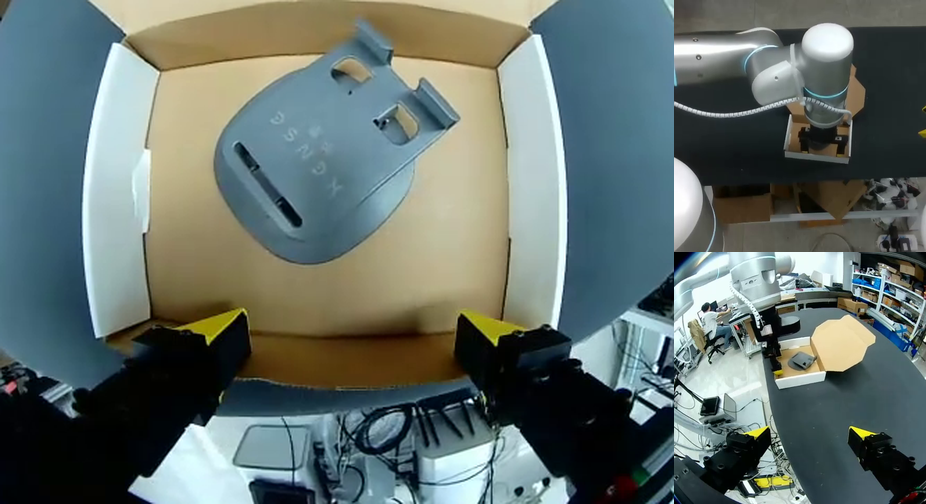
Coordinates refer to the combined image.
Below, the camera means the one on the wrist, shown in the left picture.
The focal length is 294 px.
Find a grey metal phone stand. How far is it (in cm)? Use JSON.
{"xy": [319, 158], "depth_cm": 10.6}
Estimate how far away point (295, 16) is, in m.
0.10
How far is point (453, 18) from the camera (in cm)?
9.2
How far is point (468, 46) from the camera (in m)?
0.11
